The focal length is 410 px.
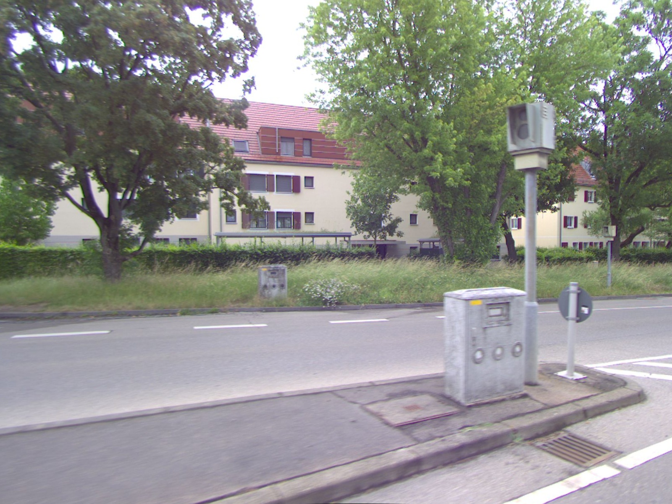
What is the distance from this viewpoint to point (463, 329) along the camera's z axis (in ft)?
12.2

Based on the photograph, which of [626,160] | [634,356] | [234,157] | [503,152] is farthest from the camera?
[626,160]

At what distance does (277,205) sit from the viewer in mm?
33080

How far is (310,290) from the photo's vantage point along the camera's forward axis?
12202mm

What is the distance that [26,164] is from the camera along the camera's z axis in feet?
37.3

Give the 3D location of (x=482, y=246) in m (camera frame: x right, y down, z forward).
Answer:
(6.47, -0.22, 17.86)

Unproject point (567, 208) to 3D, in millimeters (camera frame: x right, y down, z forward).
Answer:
(26245, -4681, 45484)

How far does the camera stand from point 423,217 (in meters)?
37.1

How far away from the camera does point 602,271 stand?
68.3 ft

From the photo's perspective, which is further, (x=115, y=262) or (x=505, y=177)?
(x=505, y=177)

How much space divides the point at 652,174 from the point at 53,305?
3157 centimetres

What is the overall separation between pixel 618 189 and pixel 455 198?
16.8 meters

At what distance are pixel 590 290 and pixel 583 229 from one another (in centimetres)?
3578

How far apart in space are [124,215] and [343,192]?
2213 cm

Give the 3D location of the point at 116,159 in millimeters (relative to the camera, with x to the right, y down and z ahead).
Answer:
(-5853, -2377, 11458)

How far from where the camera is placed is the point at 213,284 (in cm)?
1234

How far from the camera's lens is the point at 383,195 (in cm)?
2942

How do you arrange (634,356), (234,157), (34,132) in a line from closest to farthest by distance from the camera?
(634,356), (34,132), (234,157)

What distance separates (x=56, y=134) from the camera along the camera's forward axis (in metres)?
13.5

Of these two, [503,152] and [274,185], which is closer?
[503,152]

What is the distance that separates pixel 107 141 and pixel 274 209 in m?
21.4

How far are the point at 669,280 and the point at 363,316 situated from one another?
742 inches

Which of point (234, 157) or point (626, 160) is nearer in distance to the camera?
point (234, 157)
